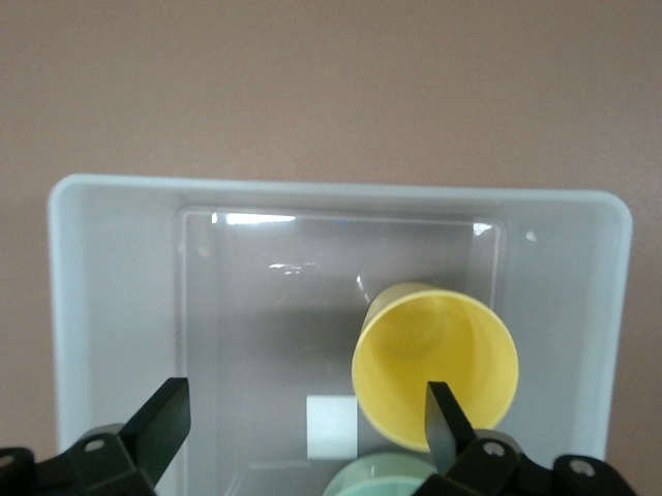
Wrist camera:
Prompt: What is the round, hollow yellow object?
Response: A cup

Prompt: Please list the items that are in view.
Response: Translucent bin, yellow cup, pale green round-rimmed object, white square, black gripper fingers

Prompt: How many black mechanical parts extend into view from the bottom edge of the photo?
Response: Two

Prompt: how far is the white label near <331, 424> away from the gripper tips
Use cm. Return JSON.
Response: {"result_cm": 13.3}

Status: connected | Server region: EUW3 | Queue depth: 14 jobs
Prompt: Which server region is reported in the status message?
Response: EUW3

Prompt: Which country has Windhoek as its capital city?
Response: Windhoek is the capital city of Namibia.

